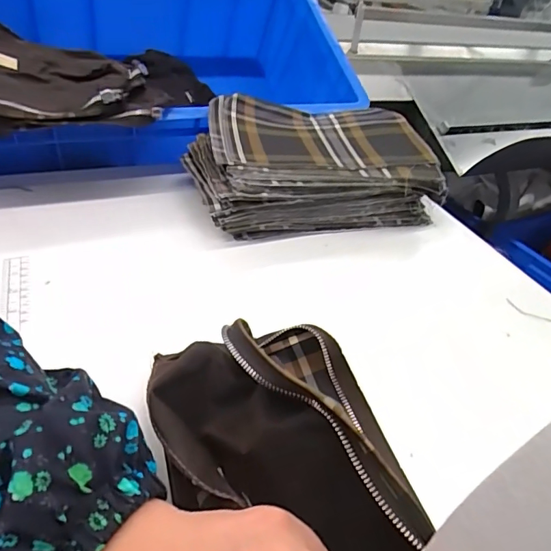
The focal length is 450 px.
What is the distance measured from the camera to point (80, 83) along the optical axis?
1.740 ft

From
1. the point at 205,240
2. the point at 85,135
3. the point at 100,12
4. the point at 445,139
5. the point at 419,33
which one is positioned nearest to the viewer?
the point at 205,240

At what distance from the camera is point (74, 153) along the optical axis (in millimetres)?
543

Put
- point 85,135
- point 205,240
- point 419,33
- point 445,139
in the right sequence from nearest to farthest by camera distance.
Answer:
point 205,240 < point 85,135 < point 445,139 < point 419,33

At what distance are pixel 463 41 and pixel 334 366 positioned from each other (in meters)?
1.195

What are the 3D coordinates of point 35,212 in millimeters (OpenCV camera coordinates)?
(-262, -69, 491)

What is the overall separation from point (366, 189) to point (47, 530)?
432mm

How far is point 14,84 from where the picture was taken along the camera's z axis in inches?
18.97

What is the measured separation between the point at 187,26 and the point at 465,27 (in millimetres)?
799

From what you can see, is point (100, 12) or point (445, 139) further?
point (445, 139)

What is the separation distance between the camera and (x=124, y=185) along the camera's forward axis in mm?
546

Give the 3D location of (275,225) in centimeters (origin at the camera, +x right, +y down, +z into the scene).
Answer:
(0.0, -5.6, 49.5)

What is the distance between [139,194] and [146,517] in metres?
0.408

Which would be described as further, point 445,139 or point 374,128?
point 445,139

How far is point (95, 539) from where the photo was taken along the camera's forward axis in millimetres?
185

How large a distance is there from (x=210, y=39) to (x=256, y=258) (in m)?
0.614

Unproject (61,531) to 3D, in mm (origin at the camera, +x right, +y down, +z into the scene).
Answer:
(-87, 104, 181)

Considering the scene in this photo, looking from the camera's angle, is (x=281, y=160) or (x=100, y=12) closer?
(x=281, y=160)

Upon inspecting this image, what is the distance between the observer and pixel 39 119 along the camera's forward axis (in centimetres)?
45.2

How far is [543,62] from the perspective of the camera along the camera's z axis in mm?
1348

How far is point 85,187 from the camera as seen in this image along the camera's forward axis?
1.757ft

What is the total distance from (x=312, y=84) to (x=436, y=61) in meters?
0.552

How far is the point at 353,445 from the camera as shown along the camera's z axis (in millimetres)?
242
